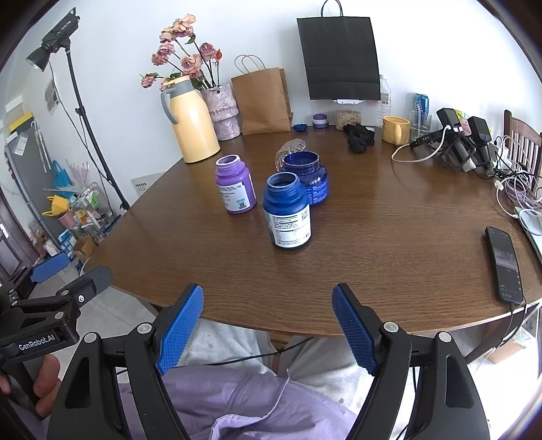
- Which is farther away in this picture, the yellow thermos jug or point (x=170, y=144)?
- Point (x=170, y=144)
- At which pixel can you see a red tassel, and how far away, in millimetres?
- No red tassel in view, so I can't say.
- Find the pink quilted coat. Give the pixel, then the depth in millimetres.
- I don't see a pink quilted coat.
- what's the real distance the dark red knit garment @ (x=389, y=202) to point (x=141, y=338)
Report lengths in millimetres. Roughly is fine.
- This photo doesn't show any dark red knit garment.
